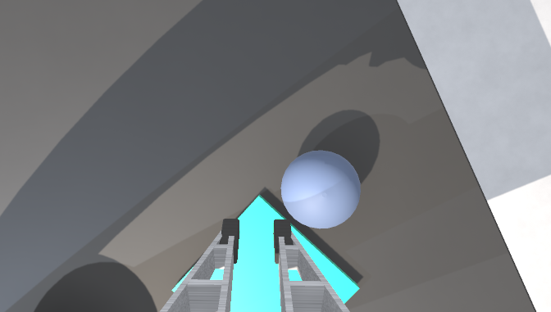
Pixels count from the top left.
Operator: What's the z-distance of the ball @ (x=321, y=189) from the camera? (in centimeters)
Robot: The depth is 22 cm.
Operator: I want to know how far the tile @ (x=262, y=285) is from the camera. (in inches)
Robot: Approximately 11 in.
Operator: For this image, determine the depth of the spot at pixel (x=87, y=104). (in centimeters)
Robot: Around 28 cm.
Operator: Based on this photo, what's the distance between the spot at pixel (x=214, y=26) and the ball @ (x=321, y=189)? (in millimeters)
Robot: Estimated: 159 mm.
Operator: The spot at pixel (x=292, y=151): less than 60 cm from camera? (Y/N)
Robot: Y.
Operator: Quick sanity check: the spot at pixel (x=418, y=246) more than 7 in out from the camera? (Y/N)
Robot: Y.
